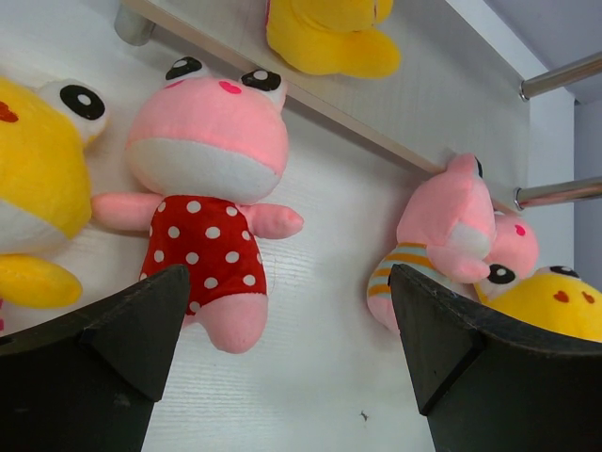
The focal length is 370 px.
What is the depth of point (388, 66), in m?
0.255
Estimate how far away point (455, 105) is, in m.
0.400
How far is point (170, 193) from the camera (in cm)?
23.0
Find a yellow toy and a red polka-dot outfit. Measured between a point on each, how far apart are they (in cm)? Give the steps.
Yellow toy: pixel (323, 37), depth: about 23.5 cm
Red polka-dot outfit: pixel (201, 233), depth: about 22.3 cm
Offset in the image plane: about 14.6 cm
Depth offset = 23.5 - 22.3 = 1.2 cm
Total distance = sqrt(offset in the image plane^2 + depth offset^2) = sqrt(14.6^2 + 1.2^2) = 14.6 cm
